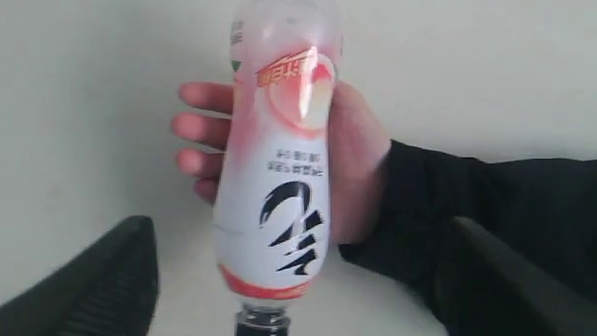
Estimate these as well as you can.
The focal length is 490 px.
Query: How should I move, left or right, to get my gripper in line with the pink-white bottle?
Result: left
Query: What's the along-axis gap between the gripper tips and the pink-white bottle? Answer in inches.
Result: 2.6
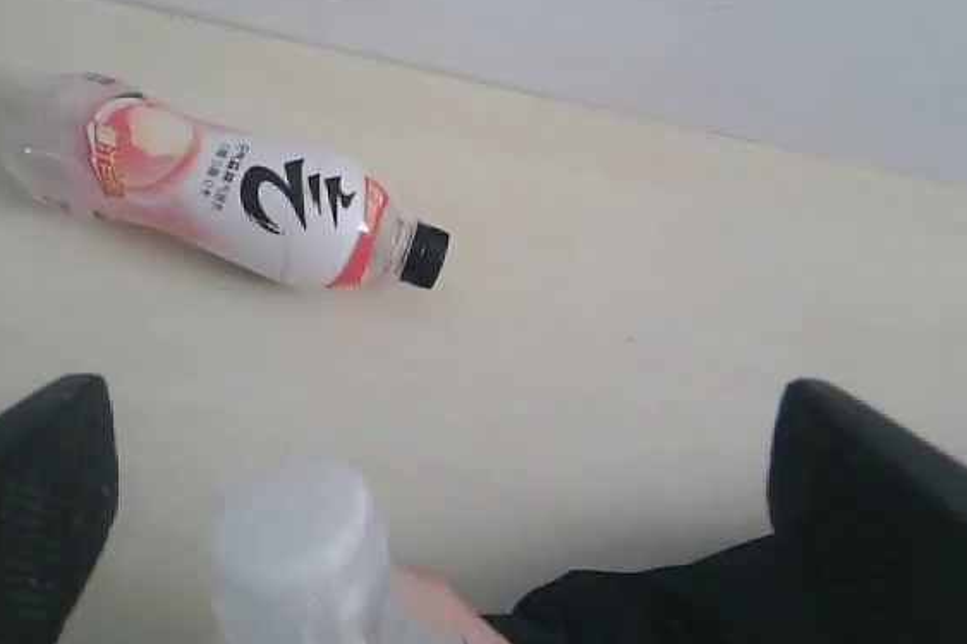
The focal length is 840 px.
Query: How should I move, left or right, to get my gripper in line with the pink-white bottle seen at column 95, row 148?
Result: left
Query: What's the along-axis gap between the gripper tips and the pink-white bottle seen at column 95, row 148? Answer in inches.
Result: 10.5
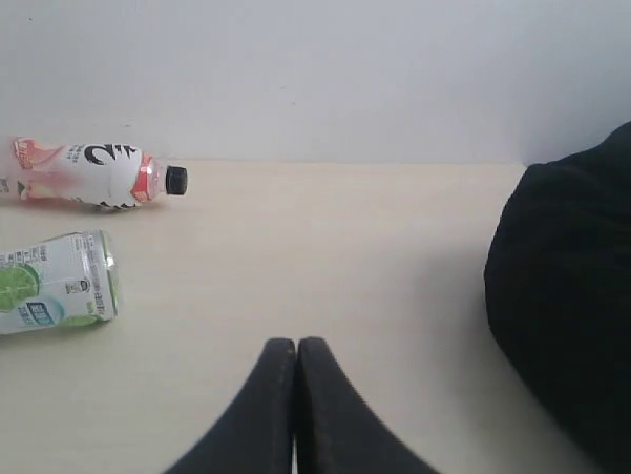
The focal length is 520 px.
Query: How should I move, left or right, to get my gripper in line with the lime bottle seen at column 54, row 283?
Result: left
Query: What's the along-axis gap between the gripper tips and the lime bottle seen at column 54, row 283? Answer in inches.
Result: 8.6
